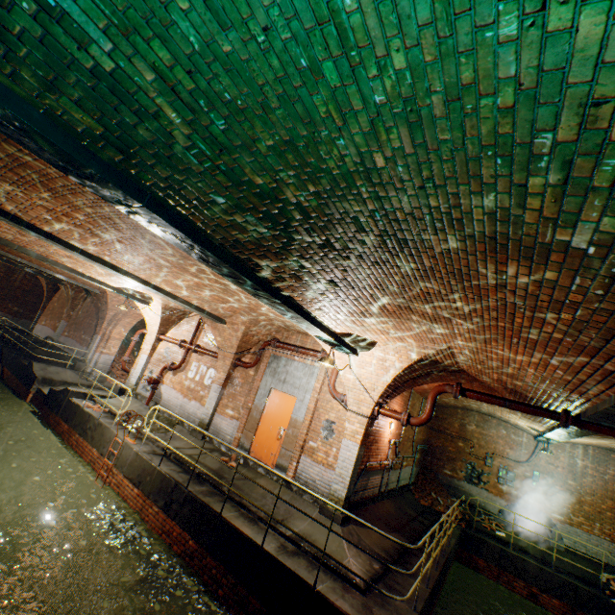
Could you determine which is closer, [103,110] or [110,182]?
[103,110]

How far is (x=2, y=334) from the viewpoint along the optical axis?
1989cm

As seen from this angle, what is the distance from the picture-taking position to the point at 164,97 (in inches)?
83.8

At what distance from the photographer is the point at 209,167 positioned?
268cm

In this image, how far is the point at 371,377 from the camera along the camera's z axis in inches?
309

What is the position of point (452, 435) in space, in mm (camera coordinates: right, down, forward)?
(7349, 6519, 15625)

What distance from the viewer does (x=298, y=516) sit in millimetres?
7484

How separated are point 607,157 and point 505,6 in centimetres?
90

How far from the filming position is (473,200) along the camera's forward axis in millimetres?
2219

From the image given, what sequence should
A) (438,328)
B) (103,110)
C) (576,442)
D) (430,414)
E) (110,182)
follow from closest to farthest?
(103,110) → (110,182) → (438,328) → (430,414) → (576,442)

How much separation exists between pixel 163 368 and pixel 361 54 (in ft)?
44.5

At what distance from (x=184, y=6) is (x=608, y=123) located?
7.06 feet

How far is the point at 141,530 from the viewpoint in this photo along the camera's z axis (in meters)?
7.32

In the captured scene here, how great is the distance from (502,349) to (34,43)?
6.21 m

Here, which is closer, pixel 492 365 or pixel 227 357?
pixel 492 365

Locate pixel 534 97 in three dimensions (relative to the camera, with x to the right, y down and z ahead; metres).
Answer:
(1.07, -0.98, 1.44)

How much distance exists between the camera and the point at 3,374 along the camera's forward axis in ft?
51.5

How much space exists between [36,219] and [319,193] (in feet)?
20.9

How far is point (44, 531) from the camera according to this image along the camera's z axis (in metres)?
9.45

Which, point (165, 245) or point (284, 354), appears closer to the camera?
point (165, 245)

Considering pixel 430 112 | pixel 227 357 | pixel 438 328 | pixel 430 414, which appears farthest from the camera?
pixel 227 357

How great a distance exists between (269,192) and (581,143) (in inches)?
86.2

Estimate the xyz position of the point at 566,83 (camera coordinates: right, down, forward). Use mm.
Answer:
(1124, -974, 1335)
